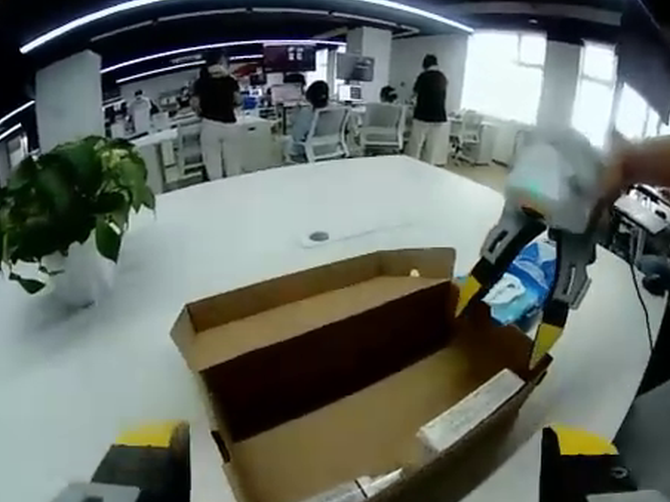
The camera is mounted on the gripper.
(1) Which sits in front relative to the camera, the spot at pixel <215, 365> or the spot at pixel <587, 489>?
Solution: spot at pixel <587, 489>
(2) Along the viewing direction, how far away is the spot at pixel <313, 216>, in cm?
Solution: 72.1
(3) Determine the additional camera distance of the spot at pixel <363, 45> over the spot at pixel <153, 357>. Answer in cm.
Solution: 462.4
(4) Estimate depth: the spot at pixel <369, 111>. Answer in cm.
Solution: 304.0
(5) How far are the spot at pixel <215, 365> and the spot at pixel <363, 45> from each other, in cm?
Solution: 623.7
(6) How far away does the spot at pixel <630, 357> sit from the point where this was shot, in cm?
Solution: 30.7
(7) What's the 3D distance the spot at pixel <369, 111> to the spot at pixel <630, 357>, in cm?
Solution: 318.4
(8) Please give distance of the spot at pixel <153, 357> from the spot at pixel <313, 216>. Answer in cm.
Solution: 47.1
